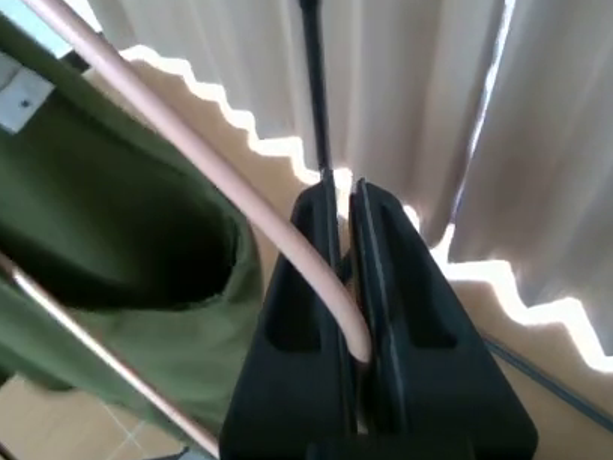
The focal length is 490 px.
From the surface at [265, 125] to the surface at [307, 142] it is 152 millimeters.
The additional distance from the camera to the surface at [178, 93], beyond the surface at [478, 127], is 587 millimeters.
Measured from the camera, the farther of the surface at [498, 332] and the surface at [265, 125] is the surface at [265, 125].
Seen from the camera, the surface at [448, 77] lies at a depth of 723 millimeters.
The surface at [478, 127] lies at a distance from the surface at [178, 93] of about 893 millimeters.
